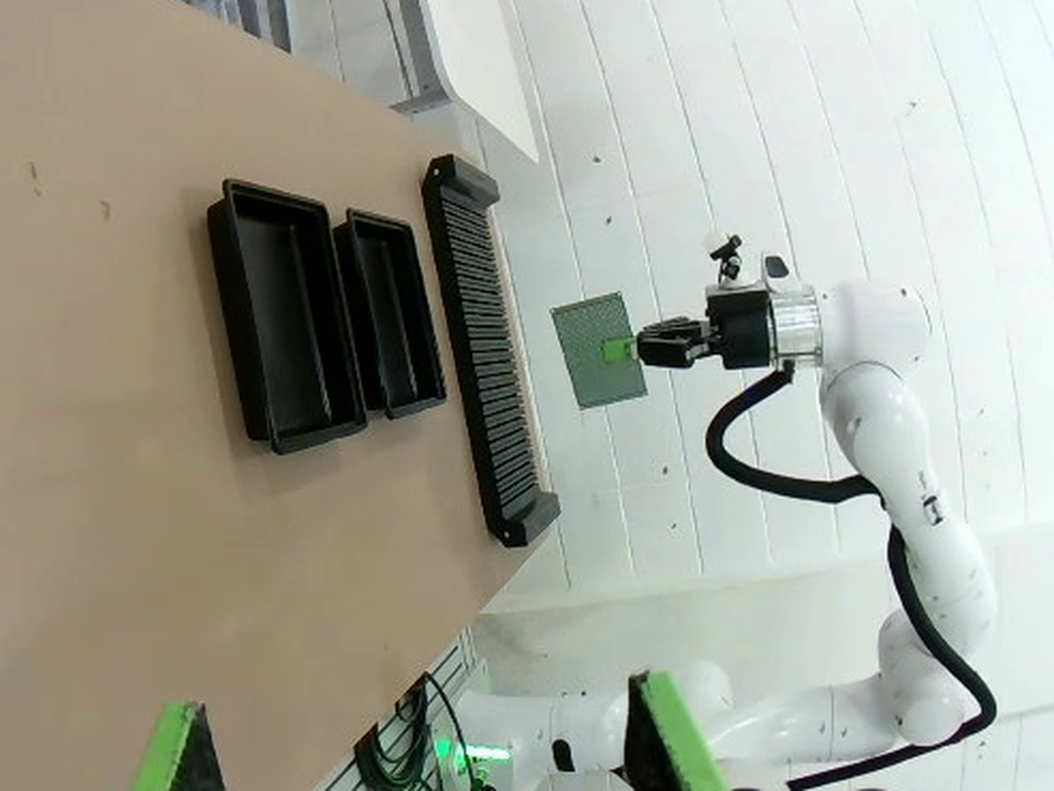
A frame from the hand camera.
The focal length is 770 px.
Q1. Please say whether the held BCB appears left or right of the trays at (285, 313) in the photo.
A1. right

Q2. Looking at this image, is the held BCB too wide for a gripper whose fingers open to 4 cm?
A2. yes

